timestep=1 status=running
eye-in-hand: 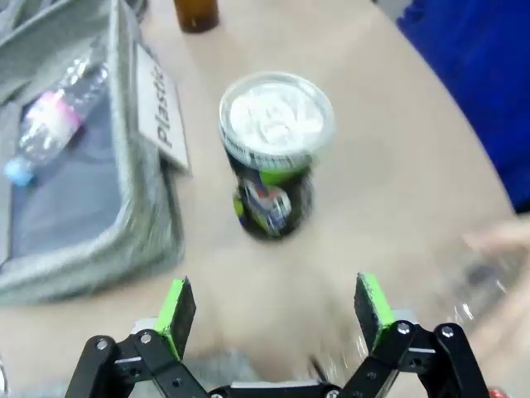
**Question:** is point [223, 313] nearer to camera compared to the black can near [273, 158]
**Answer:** no

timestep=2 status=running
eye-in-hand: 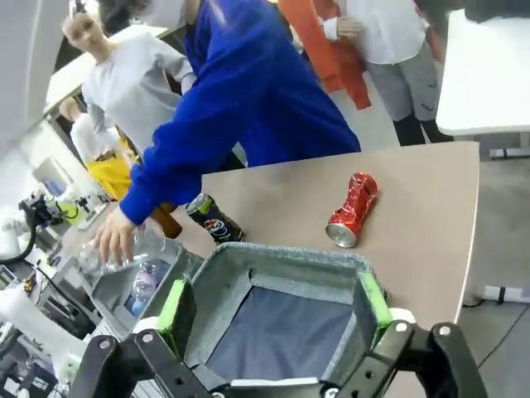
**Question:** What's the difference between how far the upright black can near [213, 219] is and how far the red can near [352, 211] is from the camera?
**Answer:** 6 inches

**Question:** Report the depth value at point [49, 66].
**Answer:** 118 inches

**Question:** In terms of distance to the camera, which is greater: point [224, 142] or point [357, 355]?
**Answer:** point [224, 142]

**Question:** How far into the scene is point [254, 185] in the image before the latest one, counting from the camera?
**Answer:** 6 inches

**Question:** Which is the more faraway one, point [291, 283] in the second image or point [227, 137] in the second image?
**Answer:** point [227, 137] in the second image

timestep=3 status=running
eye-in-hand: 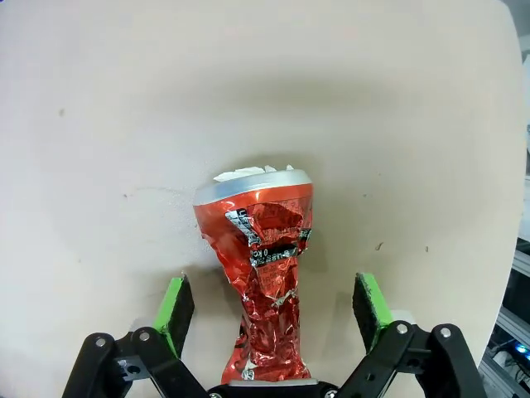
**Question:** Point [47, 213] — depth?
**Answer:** 6 inches

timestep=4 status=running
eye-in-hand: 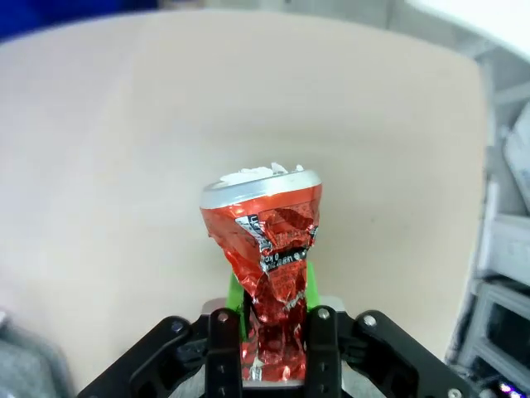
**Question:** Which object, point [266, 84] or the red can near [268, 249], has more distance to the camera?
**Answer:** point [266, 84]

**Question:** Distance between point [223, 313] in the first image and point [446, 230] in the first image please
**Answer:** 9 inches

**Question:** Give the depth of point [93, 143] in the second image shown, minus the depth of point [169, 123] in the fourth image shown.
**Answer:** 75 inches

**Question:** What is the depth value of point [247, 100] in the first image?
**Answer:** 6 inches

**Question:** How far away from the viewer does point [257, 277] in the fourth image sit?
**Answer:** 4 inches

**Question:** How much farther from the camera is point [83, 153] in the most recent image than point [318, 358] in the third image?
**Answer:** 2 inches

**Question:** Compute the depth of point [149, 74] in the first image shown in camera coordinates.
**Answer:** 9 inches

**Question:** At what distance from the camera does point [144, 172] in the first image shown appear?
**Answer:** 7 inches

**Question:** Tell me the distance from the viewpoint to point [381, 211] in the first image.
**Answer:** 10 inches

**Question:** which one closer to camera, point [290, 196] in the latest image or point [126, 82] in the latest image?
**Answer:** point [290, 196] in the latest image

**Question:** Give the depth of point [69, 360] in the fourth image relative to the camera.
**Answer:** 10 inches

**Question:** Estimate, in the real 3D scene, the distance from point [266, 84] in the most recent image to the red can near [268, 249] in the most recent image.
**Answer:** 7 inches

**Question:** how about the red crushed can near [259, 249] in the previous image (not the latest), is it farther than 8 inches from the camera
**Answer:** no

